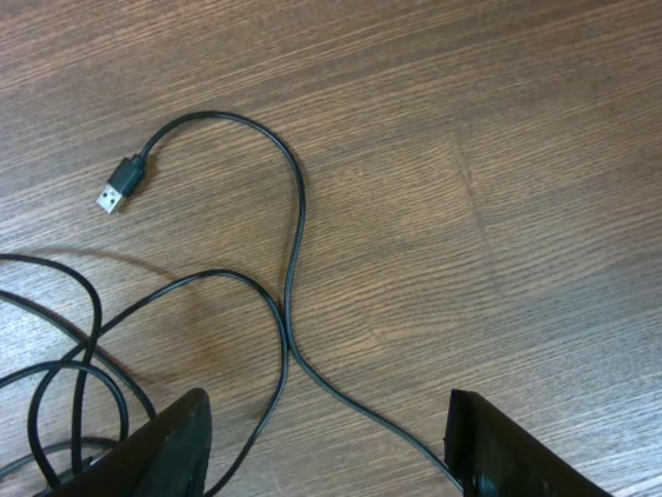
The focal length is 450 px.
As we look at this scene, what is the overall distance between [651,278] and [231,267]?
235 millimetres

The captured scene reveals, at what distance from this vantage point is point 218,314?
0.25 m

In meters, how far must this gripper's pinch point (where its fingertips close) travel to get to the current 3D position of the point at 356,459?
0.17

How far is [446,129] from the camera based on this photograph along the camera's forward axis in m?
0.25

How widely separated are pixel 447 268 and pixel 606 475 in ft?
0.48

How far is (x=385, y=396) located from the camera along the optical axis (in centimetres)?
24.6

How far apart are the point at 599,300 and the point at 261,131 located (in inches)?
8.27

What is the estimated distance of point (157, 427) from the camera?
7.4cm

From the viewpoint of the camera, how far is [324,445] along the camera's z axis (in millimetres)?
245

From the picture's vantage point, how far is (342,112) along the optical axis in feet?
0.81

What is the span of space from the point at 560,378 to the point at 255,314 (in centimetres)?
17.3

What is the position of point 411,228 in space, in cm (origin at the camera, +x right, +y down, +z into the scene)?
(4.5, -1.1, 24.7)

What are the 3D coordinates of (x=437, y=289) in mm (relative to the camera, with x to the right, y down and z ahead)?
(59, 22, 247)

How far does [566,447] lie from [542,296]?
0.09 m

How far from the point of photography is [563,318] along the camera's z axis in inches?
9.71

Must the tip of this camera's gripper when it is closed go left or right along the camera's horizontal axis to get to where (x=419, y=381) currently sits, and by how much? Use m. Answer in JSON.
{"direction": "right", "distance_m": 0.048}

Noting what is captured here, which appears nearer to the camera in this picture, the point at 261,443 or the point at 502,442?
the point at 502,442

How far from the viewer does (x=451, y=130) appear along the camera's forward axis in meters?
0.25

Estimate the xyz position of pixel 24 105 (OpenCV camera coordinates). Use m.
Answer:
(-0.170, -0.079, 0.247)

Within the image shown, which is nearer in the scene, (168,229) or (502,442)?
(502,442)

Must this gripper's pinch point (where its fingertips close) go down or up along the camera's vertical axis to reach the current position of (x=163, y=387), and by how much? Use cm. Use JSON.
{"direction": "down", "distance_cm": 4.1}

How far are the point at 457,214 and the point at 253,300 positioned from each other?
0.12 meters

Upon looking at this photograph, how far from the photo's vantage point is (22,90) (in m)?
0.25

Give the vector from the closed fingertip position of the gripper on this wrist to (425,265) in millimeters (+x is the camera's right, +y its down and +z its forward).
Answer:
(51, -25, 152)
